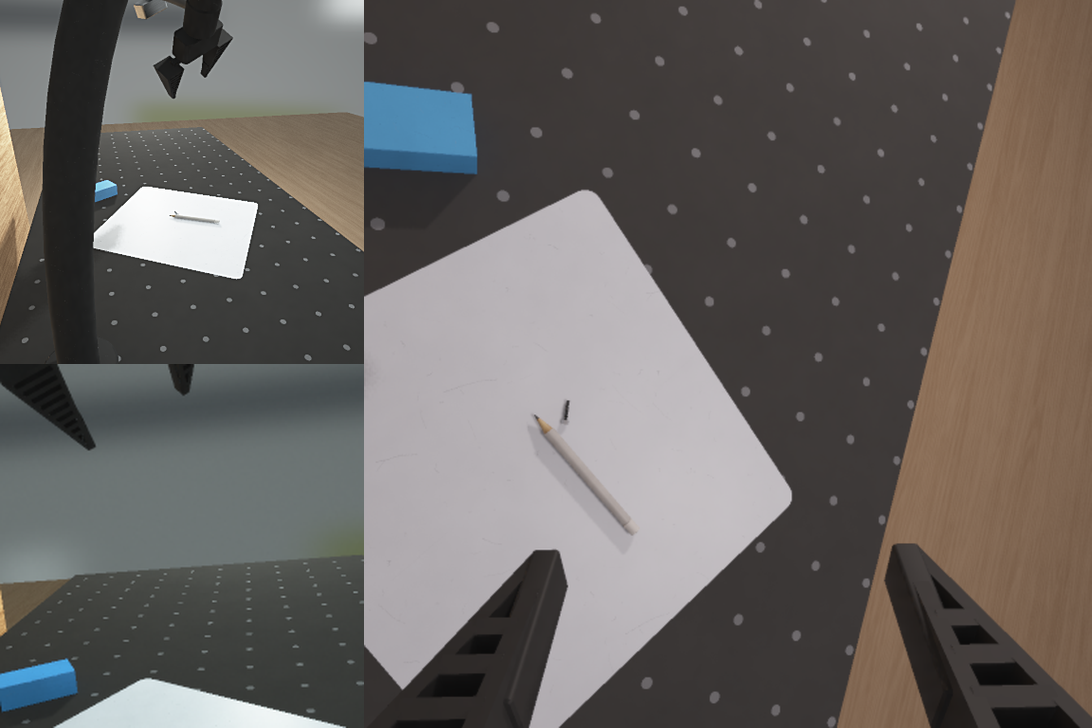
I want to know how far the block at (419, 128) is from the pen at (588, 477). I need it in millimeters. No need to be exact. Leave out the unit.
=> 262
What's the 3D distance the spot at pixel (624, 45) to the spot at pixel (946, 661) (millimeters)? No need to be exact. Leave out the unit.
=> 495
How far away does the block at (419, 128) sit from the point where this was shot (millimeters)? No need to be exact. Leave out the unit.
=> 350
